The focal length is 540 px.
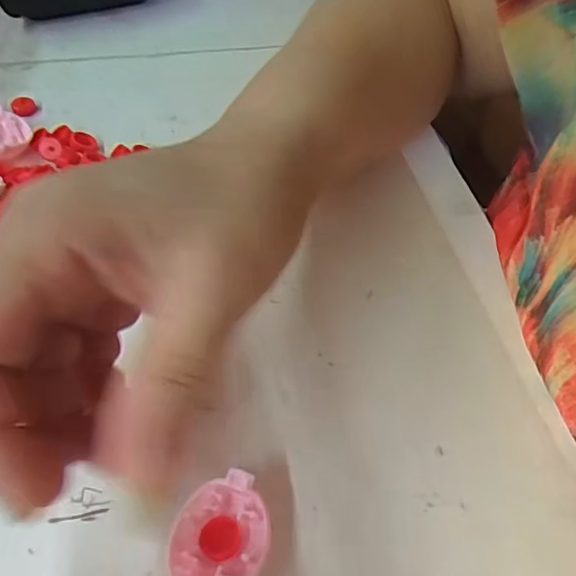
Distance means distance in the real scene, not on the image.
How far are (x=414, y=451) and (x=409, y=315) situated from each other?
0.200ft

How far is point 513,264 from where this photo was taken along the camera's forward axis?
22.8 cm

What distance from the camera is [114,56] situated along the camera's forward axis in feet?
1.11

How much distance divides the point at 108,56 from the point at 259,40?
3.81 inches

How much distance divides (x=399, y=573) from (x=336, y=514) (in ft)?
0.09

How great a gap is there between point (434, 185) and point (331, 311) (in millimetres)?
94

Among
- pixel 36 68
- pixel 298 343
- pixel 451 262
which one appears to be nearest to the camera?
pixel 298 343

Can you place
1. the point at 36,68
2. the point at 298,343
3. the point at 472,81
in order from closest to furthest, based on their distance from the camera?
the point at 298,343, the point at 472,81, the point at 36,68

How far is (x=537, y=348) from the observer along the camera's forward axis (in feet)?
0.67

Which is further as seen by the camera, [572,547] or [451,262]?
[451,262]

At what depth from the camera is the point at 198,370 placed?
12.7 cm

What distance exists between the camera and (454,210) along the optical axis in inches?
10.60

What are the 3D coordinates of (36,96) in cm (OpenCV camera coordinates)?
(-14.2, -10.9, 30.9)

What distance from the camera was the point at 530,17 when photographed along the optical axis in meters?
0.22

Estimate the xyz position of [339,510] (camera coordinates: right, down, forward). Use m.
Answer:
(0.018, 0.075, 0.184)

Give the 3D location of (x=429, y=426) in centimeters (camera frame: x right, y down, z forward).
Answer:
(5.3, 5.2, 20.2)

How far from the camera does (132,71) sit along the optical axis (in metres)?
0.33

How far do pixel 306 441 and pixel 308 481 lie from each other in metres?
0.01

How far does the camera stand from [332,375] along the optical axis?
215 millimetres

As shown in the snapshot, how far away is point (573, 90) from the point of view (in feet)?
0.72

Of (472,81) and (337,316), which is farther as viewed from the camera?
(472,81)

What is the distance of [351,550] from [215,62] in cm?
28.8
